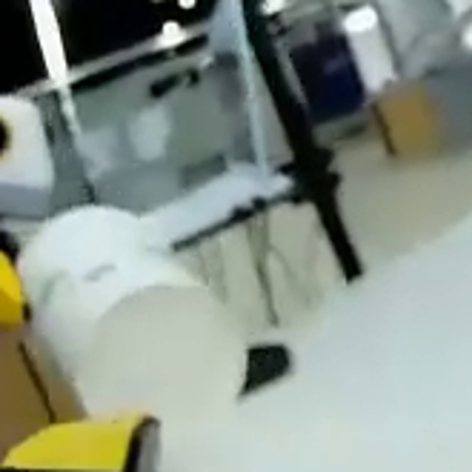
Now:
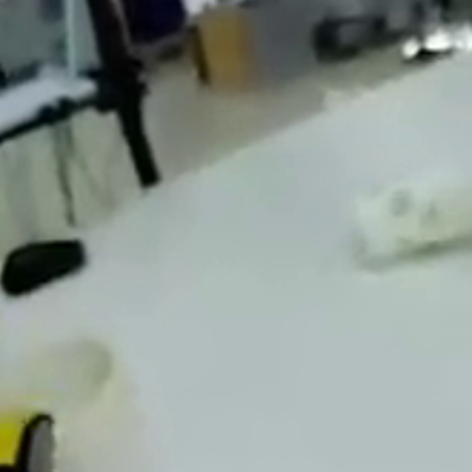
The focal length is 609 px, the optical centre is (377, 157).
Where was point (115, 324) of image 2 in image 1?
[334, 441]
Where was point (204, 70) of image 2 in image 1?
[391, 144]
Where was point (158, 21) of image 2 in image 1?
[339, 100]
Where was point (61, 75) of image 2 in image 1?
[251, 173]
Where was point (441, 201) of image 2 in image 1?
out of view
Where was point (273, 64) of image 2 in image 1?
[458, 131]
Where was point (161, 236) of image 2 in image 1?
[372, 339]
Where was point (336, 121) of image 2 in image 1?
out of view
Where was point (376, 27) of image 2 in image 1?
out of view
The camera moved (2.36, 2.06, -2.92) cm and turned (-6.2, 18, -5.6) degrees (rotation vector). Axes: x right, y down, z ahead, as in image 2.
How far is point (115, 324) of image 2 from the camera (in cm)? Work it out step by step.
Same point in image 1: (334, 441)
Lens distortion: too large to triangulate
Estimated depth: about 42.6 cm
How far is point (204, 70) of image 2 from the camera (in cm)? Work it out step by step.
Same point in image 1: (391, 144)
Lens distortion: too large to triangulate
Estimated depth: about 514.9 cm
